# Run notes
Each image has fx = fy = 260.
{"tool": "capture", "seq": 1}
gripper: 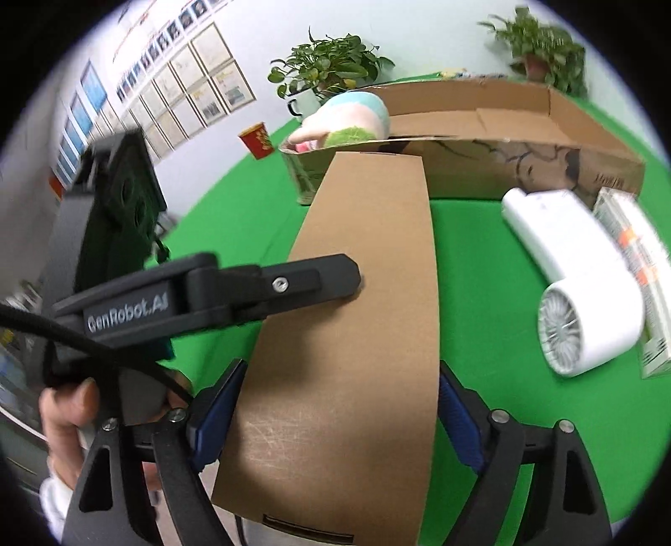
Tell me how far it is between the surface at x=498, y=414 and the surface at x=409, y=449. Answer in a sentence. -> My estimate is 0.032 metres.
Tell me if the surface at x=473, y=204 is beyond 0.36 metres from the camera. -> no
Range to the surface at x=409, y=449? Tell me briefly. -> Roughly 0.071 metres from the viewpoint.
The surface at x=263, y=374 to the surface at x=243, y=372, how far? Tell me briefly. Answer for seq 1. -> 0.012 metres or so.
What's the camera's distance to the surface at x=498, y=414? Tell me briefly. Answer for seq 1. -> 0.064 metres or so.
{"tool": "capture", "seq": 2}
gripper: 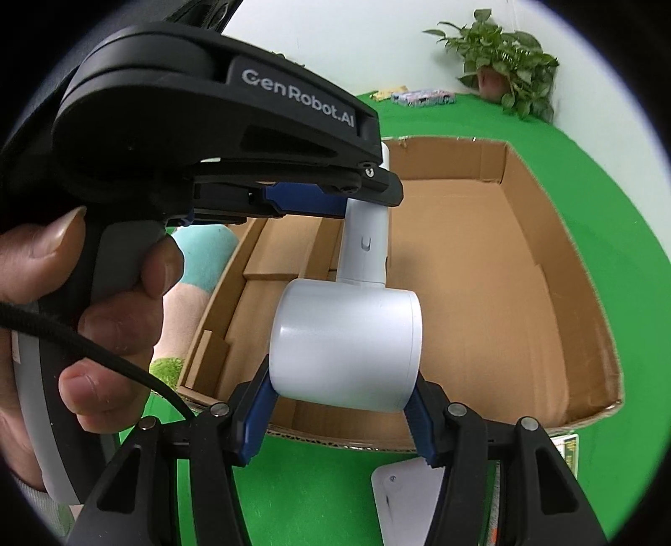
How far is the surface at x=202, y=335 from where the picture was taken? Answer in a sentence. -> Its depth is about 0.183 metres.
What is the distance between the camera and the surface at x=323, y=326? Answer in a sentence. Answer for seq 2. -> I'd estimate 0.093 metres.
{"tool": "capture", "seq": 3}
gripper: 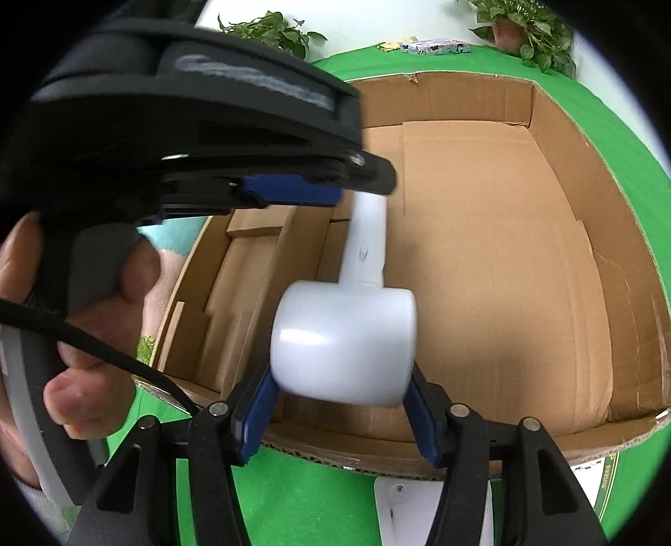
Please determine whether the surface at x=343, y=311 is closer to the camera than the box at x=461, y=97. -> yes
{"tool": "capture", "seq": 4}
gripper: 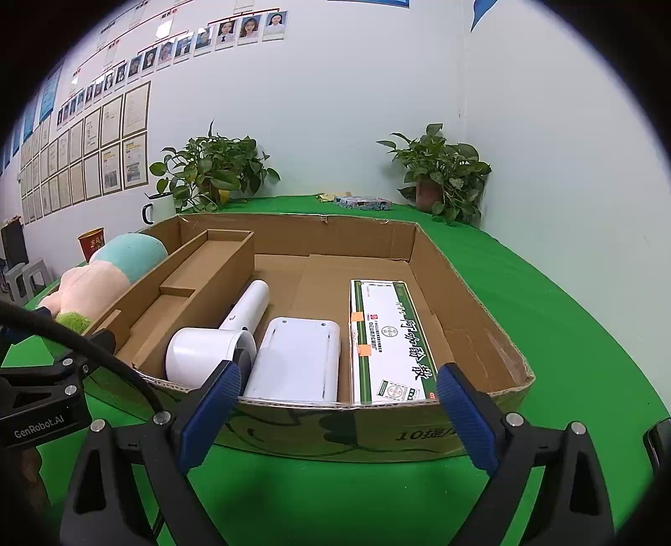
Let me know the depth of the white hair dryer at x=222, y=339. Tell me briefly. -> Somewhere near 0.144 metres.
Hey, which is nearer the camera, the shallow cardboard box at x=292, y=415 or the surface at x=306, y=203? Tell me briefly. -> The shallow cardboard box at x=292, y=415, I think.
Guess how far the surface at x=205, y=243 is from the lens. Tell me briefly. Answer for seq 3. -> Roughly 0.198 metres from the viewpoint.
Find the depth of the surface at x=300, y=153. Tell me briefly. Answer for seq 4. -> Maybe 0.979 metres.
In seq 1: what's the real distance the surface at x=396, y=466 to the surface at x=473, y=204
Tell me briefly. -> About 0.227 metres apart.
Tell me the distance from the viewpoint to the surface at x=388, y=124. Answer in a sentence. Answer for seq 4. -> That's 0.896 metres.
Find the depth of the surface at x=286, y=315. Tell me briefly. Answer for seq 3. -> Roughly 0.095 metres from the viewpoint.
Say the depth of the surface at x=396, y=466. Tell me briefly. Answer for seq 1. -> Around 0.068 metres.
